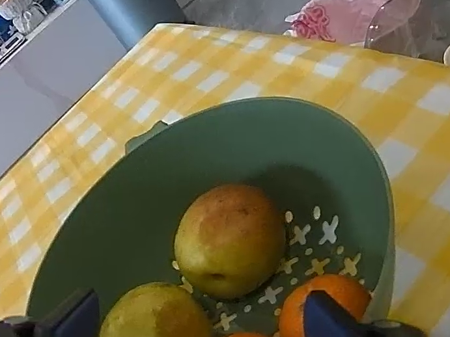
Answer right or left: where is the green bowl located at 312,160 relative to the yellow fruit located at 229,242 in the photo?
right
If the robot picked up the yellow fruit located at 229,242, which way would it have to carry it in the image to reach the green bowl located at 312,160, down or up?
up
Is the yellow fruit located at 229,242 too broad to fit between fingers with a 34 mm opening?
Yes
